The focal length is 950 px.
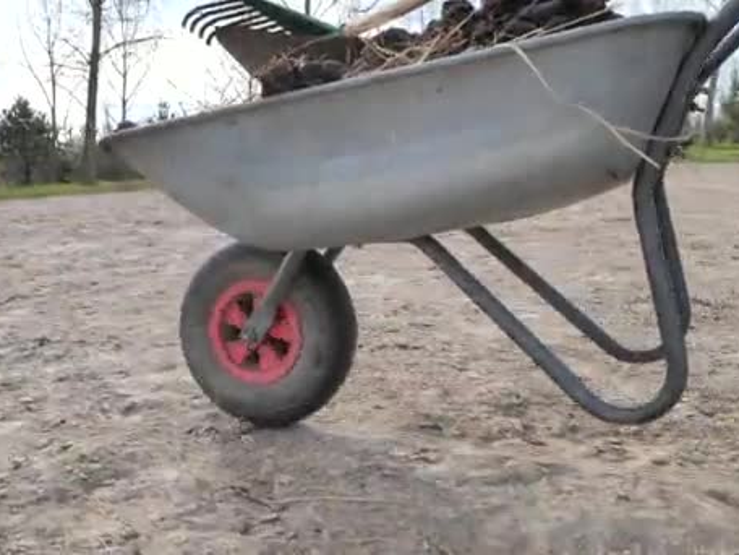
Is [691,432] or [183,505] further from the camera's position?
[691,432]

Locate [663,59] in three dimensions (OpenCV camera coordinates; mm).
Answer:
(442, -327, 1436)

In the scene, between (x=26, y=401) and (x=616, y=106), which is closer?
(x=616, y=106)

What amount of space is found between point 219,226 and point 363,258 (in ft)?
9.52

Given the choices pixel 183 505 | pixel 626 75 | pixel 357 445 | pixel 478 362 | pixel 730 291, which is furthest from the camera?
pixel 730 291

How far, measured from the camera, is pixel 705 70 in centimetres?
149

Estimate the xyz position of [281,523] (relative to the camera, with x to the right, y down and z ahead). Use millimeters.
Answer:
(-151, 420, 1619)

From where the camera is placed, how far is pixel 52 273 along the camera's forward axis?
4.45 metres

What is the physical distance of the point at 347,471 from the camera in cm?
185

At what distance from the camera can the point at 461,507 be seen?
1678 millimetres

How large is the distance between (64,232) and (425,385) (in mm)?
4485

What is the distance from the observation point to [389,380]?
253 centimetres

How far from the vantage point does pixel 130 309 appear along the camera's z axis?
3509 mm

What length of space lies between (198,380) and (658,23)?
4.02 ft

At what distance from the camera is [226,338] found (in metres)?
2.07

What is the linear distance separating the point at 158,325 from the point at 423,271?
1457 mm

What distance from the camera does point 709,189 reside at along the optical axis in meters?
9.31

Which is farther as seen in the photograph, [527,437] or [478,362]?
[478,362]

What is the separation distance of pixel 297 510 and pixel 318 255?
1.88 ft

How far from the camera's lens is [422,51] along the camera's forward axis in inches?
66.4

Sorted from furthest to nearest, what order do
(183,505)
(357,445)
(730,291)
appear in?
(730,291) > (357,445) > (183,505)

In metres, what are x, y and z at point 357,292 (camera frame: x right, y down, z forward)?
(-0.05, 0.06, 3.78)

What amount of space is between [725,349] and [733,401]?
1.82 feet
